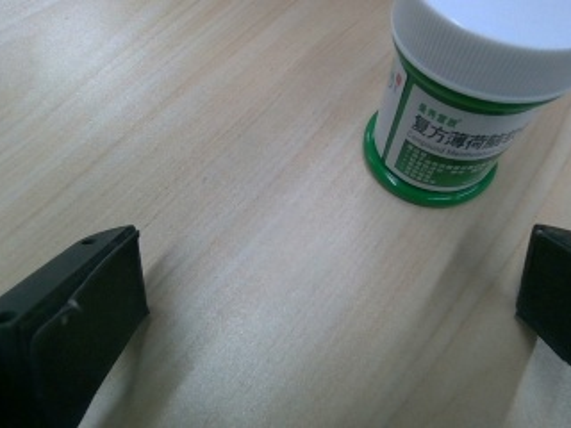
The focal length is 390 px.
Would you say the jar located at (470, 107) or the spot at (138, 86) is farther from the camera?
Answer: spot at (138, 86)
Determine whether the spot at (313, 159) or the spot at (22, 293) is closer to the camera.
Answer: spot at (22, 293)
Does the camera see the spot at (40, 336) from a shorter distance than the spot at (464, 243)? Yes or no?
Answer: yes
